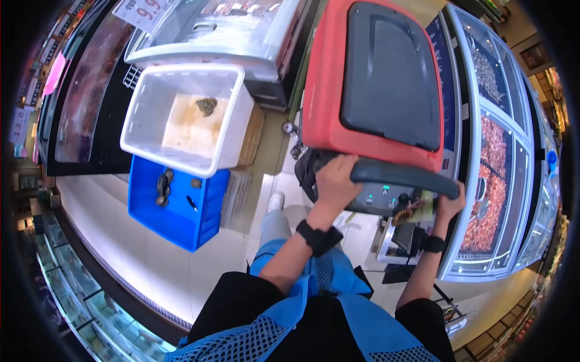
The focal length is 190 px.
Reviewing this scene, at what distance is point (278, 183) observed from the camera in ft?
4.081

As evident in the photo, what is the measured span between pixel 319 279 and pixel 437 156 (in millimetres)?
459

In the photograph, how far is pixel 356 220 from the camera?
4.114 ft

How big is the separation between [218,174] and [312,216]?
667 mm

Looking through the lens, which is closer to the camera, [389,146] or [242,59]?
[389,146]

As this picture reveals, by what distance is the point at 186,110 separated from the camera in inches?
37.98

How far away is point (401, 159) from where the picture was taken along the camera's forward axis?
41.0cm

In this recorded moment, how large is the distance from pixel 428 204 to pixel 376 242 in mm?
1010

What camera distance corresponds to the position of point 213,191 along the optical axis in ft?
2.642

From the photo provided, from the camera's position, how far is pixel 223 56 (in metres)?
0.588

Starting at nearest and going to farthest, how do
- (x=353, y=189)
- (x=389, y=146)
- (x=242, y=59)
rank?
(x=353, y=189), (x=389, y=146), (x=242, y=59)

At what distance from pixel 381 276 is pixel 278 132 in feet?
4.697

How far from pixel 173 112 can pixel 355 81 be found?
1065 mm

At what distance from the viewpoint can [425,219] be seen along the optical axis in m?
0.411

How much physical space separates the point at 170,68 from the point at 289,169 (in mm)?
947

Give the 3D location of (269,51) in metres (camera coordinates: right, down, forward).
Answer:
(-0.099, -0.492, 0.622)

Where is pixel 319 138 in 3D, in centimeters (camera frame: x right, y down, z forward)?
(6.4, -9.1, 46.9)

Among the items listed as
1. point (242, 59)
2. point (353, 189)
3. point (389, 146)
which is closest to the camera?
point (353, 189)

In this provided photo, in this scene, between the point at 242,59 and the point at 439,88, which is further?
the point at 242,59

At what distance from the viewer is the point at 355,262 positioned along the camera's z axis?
1275 millimetres

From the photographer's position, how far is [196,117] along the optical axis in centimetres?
97.4

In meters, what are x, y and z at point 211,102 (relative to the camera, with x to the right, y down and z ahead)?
(-0.469, -0.408, 0.928)
